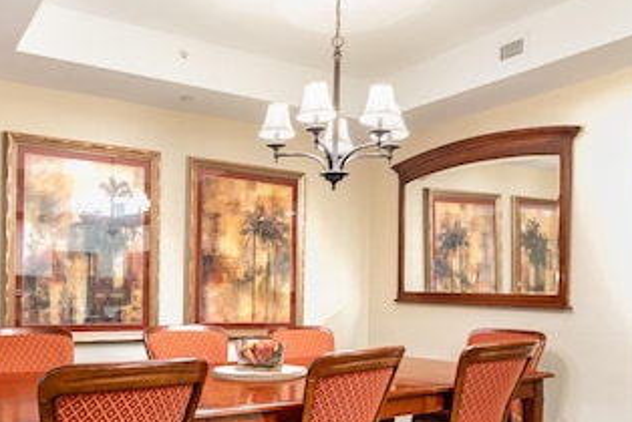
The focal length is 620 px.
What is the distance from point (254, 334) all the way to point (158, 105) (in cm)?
174

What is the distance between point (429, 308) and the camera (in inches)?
188

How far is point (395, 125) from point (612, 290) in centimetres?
179

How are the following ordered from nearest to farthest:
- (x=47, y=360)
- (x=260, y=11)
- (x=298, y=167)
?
(x=47, y=360) < (x=260, y=11) < (x=298, y=167)

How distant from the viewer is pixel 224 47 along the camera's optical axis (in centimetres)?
397

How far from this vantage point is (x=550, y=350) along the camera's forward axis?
13.3 feet

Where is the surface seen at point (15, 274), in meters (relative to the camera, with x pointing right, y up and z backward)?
(-1.80, -0.37, -3.43)

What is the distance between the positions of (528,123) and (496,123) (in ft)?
0.79

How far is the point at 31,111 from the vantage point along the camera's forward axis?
3.65m

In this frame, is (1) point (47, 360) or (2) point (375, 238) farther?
(2) point (375, 238)

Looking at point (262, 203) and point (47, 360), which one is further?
point (262, 203)

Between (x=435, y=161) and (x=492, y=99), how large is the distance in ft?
2.14

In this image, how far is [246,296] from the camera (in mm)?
4453

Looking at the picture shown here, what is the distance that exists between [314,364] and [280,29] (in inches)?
94.1

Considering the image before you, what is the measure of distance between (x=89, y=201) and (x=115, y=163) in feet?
1.05

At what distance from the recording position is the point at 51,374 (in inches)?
53.5

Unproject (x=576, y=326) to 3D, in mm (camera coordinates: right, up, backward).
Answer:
(1519, -712, -3959)

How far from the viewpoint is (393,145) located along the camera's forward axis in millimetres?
3140

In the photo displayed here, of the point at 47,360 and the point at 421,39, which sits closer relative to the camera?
the point at 47,360

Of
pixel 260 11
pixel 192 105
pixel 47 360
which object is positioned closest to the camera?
pixel 47 360

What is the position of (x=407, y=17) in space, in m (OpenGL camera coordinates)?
(0.47, 1.04, -3.70)

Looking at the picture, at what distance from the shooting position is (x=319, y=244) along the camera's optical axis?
198 inches

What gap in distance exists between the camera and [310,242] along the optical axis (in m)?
4.97
